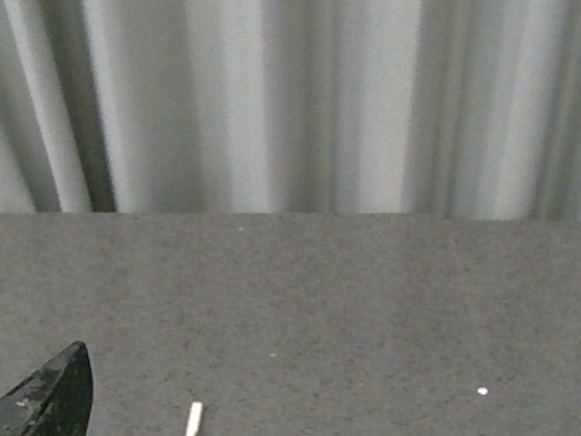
which nearer point (108, 227) or point (286, 410)	Point (286, 410).
point (517, 409) depth from viewpoint	46.2 centimetres.
depth at point (293, 25)	61.8 centimetres.
